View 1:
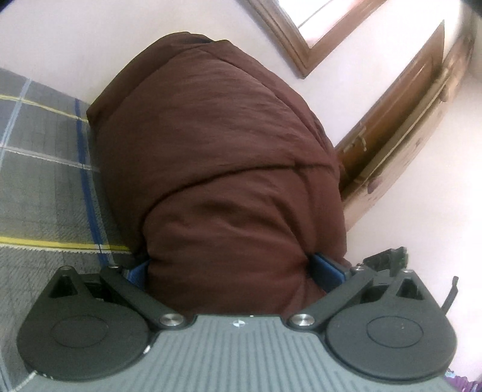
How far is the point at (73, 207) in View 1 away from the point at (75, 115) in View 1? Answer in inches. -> About 7.5 inches.
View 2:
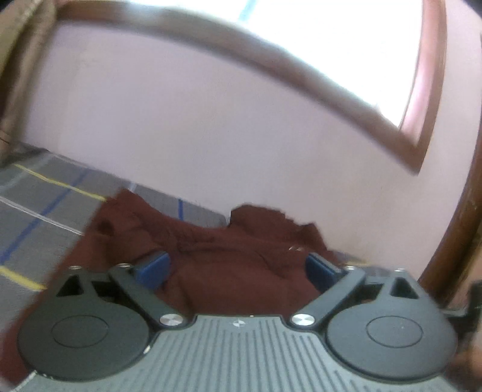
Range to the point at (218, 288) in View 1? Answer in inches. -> I'd estimate 4.0 inches.
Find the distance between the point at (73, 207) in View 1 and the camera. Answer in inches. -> 6.4 inches.
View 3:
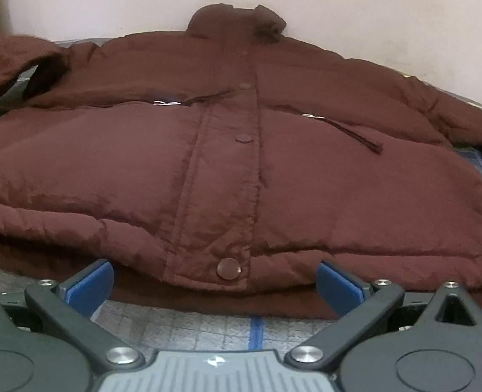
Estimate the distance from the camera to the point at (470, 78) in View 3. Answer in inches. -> 22.4 inches from the camera.
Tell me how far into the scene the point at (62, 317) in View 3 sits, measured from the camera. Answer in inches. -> About 2.5 inches.
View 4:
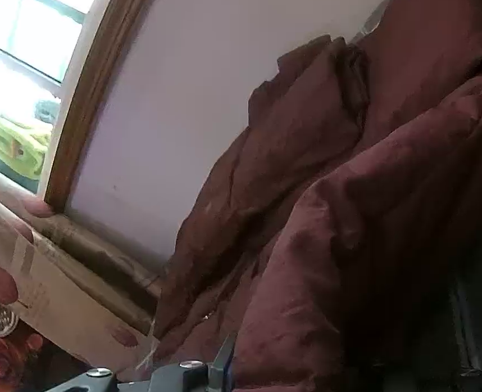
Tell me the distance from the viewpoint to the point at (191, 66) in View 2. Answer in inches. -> The depth is 15.2 inches.
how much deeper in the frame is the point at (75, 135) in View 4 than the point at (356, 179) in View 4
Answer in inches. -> Roughly 32.1 inches.
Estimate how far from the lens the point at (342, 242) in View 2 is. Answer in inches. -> Looks like 24.5 inches.
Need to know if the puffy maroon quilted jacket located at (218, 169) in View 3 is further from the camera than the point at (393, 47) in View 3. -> no
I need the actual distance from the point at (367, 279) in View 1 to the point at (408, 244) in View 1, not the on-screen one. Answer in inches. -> 62.4 inches
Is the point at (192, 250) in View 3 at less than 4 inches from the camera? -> no
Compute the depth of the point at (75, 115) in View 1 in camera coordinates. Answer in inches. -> The point at (75, 115) in View 1 sits about 10.0 inches away.
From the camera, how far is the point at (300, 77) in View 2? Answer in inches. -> It's about 17.3 inches away.
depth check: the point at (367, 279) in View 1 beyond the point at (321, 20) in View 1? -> no
